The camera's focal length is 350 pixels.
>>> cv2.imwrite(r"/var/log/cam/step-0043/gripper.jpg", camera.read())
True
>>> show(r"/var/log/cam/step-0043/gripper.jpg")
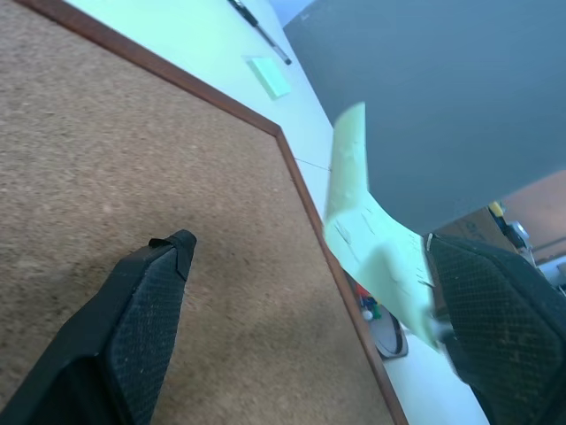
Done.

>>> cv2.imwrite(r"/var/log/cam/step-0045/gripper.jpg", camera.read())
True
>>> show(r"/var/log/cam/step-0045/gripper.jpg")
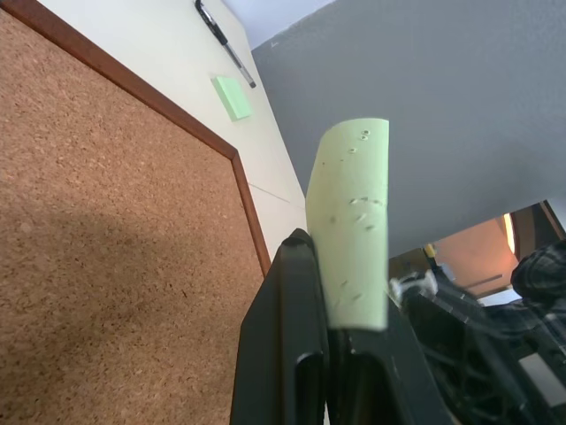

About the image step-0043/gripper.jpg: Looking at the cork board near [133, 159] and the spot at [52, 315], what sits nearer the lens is the spot at [52, 315].
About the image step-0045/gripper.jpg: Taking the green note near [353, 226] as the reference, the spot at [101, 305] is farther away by 2.1 inches.
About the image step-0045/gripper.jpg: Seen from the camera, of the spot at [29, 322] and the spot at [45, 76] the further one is the spot at [45, 76].
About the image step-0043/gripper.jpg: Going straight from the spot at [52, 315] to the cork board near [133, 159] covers 3.1 inches.
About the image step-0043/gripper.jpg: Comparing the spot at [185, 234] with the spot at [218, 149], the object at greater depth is the spot at [218, 149].
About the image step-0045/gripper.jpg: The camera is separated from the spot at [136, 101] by 8.0 inches.
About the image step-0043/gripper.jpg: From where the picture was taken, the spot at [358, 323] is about 10.3 inches away.
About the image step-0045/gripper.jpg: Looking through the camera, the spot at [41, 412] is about 3.8 inches away.
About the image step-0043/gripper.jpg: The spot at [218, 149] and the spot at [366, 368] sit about 7.1 inches from each other.
